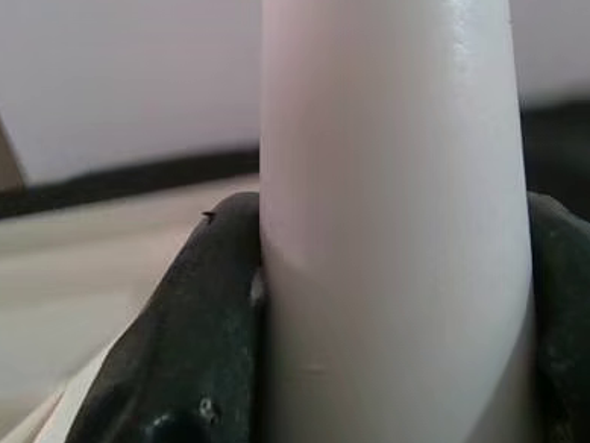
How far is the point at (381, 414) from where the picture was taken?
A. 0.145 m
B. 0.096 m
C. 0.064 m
C
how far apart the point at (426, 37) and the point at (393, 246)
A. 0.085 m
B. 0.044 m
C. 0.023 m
C
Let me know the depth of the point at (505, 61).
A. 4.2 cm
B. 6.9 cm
B
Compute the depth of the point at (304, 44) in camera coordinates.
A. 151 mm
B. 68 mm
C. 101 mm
B
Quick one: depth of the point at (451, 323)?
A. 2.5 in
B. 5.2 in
A
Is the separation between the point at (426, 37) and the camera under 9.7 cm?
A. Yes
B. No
A
